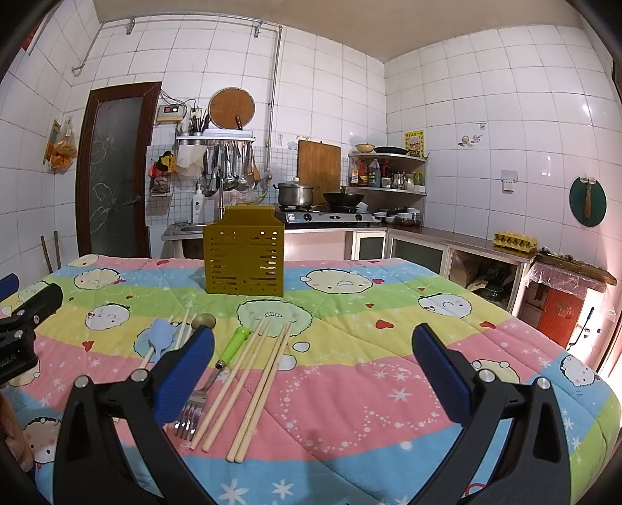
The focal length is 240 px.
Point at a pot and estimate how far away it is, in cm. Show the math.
Location: (294, 193)
Endpoints: (278, 191), (312, 192)
Span in pixels = √((312 − 278)² + (192 − 191)²) = 34 px
Physical span ≈ 23.0 cm
Depth = focal length × physical span ÷ span in pixels = 240 × 23.0 ÷ 34 = 162.4 cm
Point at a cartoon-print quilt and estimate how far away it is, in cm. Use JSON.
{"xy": [355, 427], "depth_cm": 15.7}
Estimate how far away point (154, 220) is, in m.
1.45
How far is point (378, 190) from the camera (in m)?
2.02
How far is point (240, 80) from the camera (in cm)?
148.0
